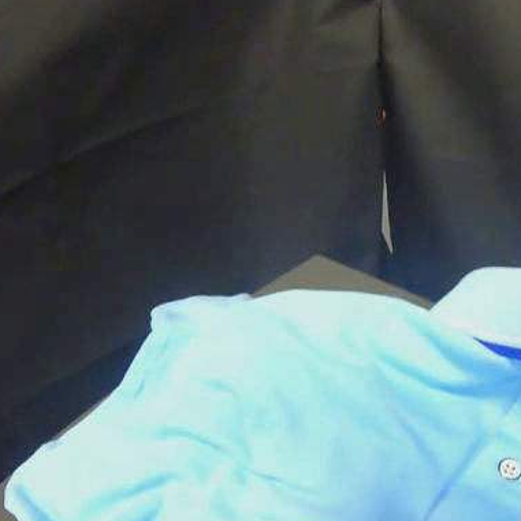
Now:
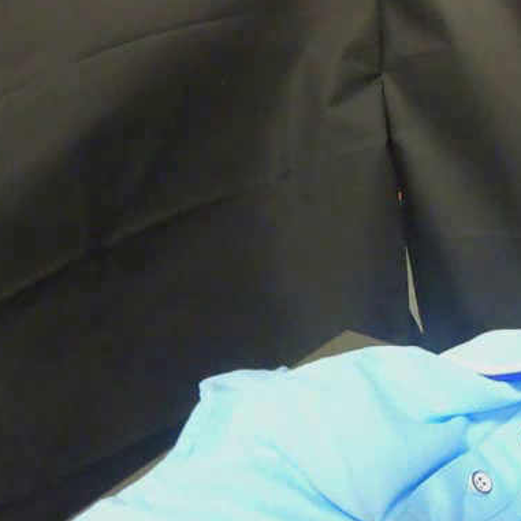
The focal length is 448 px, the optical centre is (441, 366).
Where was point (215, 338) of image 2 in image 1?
[172, 260]
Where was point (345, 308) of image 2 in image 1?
[313, 227]
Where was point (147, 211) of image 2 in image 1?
[112, 125]
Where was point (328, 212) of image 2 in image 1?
[305, 128]
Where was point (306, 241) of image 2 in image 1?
[278, 157]
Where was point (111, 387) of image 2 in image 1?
[64, 312]
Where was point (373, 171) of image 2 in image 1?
[359, 89]
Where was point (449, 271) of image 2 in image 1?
[427, 194]
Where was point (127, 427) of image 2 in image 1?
[76, 358]
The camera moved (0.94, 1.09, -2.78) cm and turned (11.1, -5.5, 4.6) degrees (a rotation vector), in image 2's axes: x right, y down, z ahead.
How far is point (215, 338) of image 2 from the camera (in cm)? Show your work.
Same point in image 1: (172, 260)
Lens distortion: too large to triangulate
Estimated depth ≈ 60.9 cm
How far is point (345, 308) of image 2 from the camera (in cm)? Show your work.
Same point in image 1: (313, 227)
Lens distortion: too large to triangulate
Estimated depth ≈ 73.1 cm
